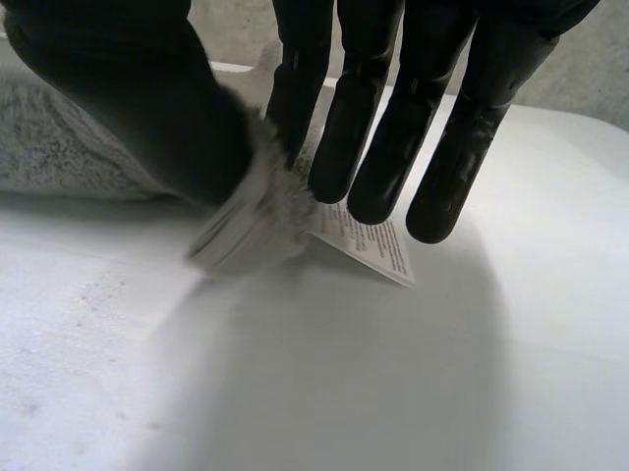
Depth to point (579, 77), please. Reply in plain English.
That's 21.6 inches.
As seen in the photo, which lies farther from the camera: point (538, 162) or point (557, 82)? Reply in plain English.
I'd go with point (557, 82).
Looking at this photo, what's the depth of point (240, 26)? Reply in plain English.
I'd say 23.6 inches.
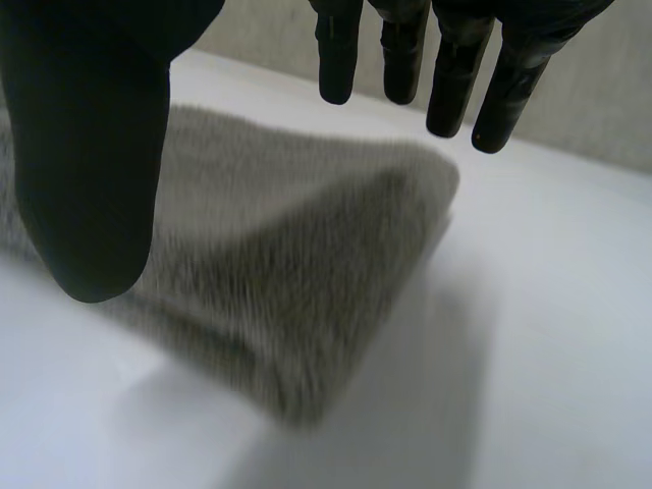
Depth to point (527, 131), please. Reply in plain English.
That's 23.4 inches.
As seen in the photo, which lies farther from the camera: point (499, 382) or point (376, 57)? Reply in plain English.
I'd go with point (376, 57).
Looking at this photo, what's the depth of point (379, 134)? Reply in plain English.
I'd say 22.3 inches.
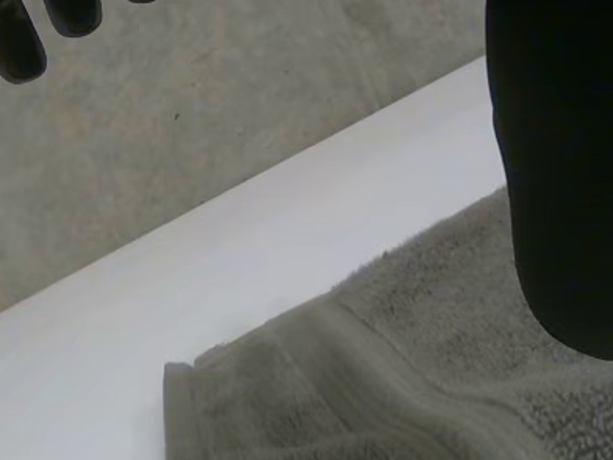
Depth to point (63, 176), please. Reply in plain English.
That's 25.5 inches.
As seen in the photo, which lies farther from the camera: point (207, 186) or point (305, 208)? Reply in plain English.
I'd go with point (207, 186).
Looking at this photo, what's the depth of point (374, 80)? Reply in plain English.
I'd say 28.1 inches.
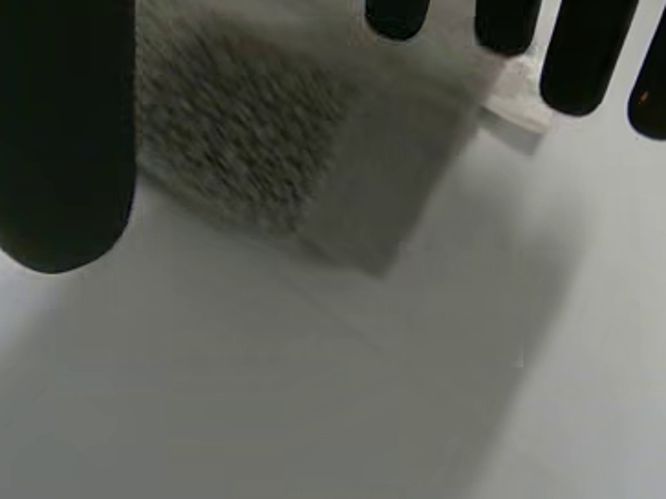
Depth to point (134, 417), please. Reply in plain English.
That's 7.0 inches.
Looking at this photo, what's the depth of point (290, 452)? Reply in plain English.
I'd say 7.4 inches.
